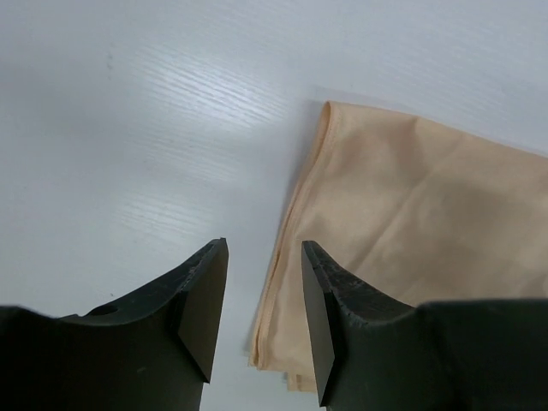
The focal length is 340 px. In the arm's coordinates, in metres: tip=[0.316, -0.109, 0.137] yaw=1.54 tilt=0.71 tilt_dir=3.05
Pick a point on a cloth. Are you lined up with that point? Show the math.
Cloth: at (431, 210)
Going straight down, the gripper lands at: (262, 202)
Gap right in the picture ≈ 0.140 m
Gap up in the picture ≈ -0.009 m
Picture right, in the arm's axes = (cos(yaw), sin(yaw)) = (cos(1.54), sin(1.54)) = (0.031, 1.000)
Picture up, in the arm's axes = (-sin(yaw), cos(yaw)) = (-1.000, 0.031)
Move = gap right × picture right + gap up × picture up = 0.140 × (0.031, 1.000) + (-0.009) × (-1.000, 0.031) = (0.013, 0.140) m
Goal = tip + move = (0.316, -0.109) + (0.013, 0.140) = (0.329, 0.031) m
Distance to move = √(0.013² + 0.140²) = 0.141 m
Lined up (within 0.02 m)? 0.141 ≥ 0.02, so no
